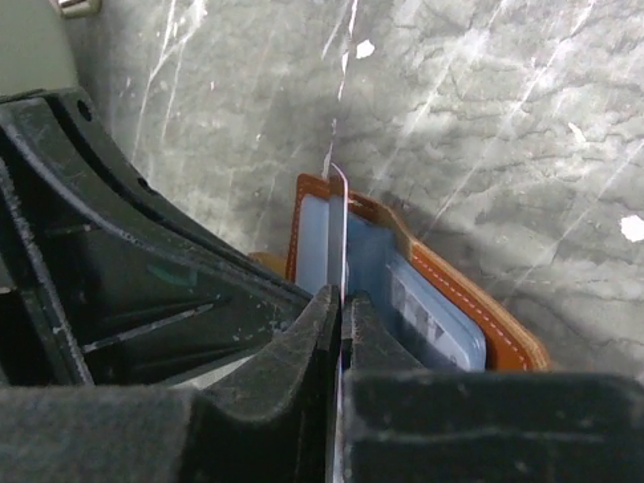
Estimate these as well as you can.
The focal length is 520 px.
When pixel column 616, row 277 and pixel column 117, row 60 are compared by camera distance, the farther is pixel column 117, row 60.
The depth of pixel column 186, row 276 is 17.6 cm.
Pixel column 453, row 259 appears at a camera distance of 17.1 cm.
